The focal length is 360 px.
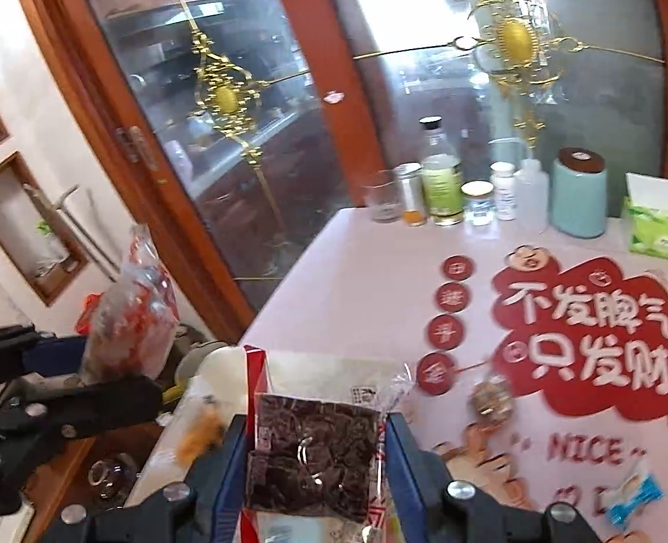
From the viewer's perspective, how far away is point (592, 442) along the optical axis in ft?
0.895

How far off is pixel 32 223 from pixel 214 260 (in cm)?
84.8

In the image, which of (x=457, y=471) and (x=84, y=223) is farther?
(x=84, y=223)

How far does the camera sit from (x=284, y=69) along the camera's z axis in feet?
2.234

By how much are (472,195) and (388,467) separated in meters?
0.590

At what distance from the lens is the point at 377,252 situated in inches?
25.25

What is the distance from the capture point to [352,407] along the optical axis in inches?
4.38

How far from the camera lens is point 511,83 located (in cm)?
51.5

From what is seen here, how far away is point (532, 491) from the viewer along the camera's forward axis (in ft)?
0.855

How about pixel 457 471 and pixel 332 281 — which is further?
pixel 332 281

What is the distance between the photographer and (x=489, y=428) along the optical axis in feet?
1.085

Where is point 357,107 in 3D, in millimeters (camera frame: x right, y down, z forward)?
(47, -322, 645)

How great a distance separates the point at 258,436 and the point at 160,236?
3.910 ft

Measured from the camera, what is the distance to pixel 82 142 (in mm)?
939

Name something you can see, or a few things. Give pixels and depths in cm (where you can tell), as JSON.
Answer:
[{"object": "blue-white wrapper", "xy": [633, 492]}, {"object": "white bin", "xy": [350, 364]}, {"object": "small snack", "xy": [491, 400], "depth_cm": 33.0}, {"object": "pink table", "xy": [362, 254], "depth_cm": 64.8}]

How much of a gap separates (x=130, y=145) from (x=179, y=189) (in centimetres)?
23.7

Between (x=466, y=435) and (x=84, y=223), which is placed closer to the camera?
(x=466, y=435)

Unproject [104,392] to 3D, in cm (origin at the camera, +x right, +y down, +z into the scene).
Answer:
(-8.7, 4.3, 10.9)
